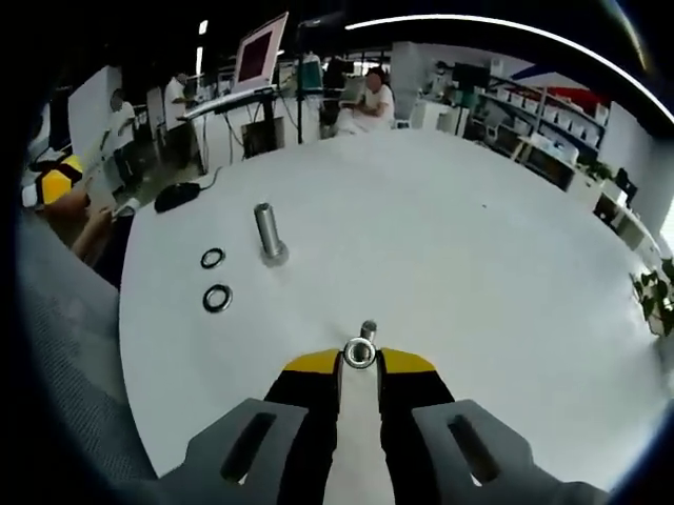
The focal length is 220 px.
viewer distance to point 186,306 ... 0.186 m
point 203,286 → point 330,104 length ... 2.983 m
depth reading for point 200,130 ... 1.335 m
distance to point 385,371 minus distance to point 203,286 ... -0.126 m
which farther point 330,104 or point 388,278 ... point 330,104
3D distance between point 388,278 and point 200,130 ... 1.985 m
